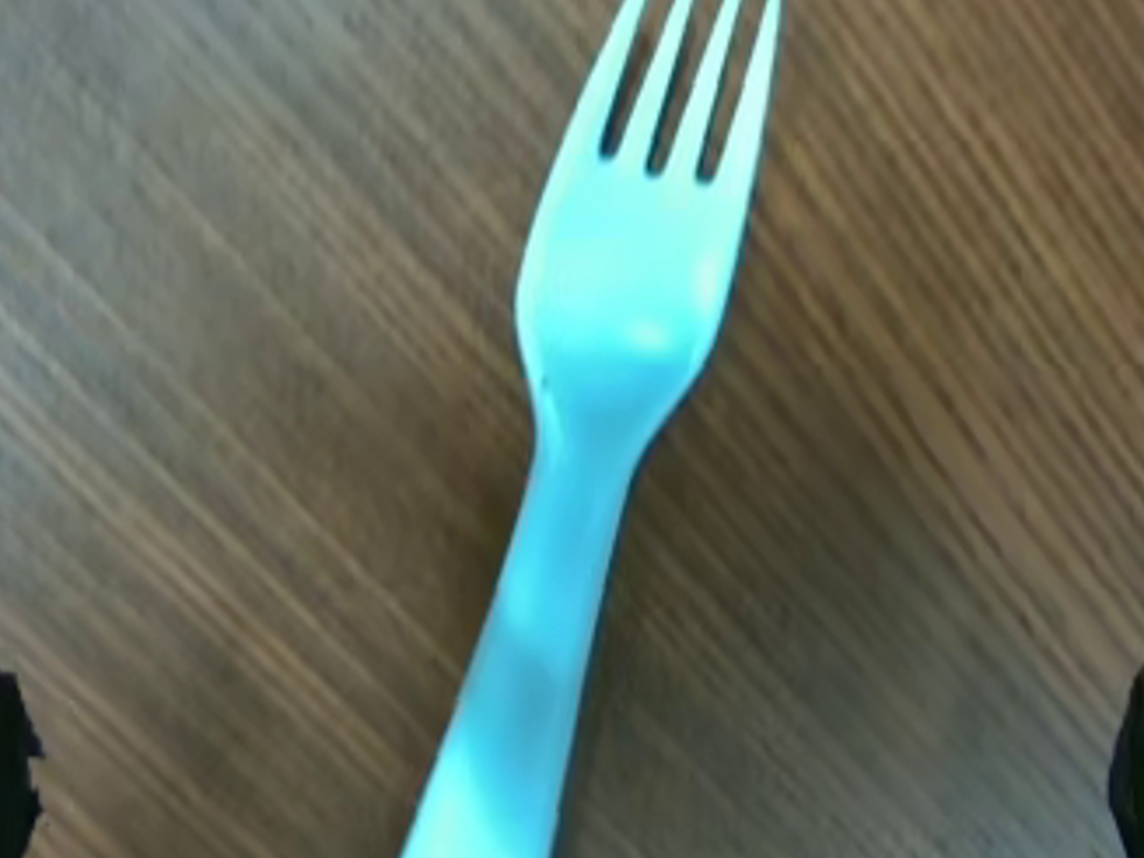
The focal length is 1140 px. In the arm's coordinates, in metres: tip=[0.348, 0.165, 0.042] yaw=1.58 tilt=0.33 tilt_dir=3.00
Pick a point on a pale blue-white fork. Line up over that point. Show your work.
Pale blue-white fork: pixel (634, 229)
Where the gripper would land: (552, 558)
Offset right in the picture ≈ 0.009 m
Offset up in the picture ≈ 0.040 m
Picture right, in the arm's axes = (cos(yaw), sin(yaw)) = (cos(1.58), sin(1.58)) = (-0.009, 1.000)
Picture up, in the arm's axes = (-sin(yaw), cos(yaw)) = (-1.000, -0.009)
Move = offset right · picture right + offset up · picture up = 0.009 · (-0.009, 1.000) + 0.040 · (-1.000, -0.009) = (-0.040, 0.009) m
Target = tip + move = (0.348, 0.165) + (-0.040, 0.009) = (0.308, 0.174) m
Distance to move = √((-0.040)² + 0.009²) = 0.041 m
Lined up to begin with (within 0.02 m)? 0.041 ≥ 0.02, so no
